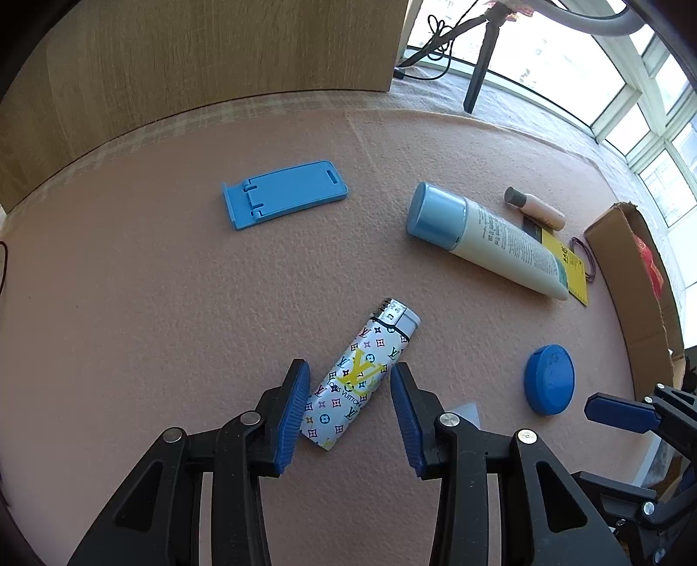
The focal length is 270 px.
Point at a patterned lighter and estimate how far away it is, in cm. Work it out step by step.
Location: (356, 374)
Edge pixels: (340, 359), (377, 387)
Span in the image = √((377 − 340)² + (387 − 359)²) = 46 px
Physical span ≈ 2.2 cm
Distance from the camera = focal length × physical span ÷ span in the image = 270 × 2.2 ÷ 46 = 12.9 cm
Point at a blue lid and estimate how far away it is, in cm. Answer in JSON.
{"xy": [550, 374], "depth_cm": 13.5}
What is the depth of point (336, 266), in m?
0.149
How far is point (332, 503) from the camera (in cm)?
10.4
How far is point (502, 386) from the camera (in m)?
0.141
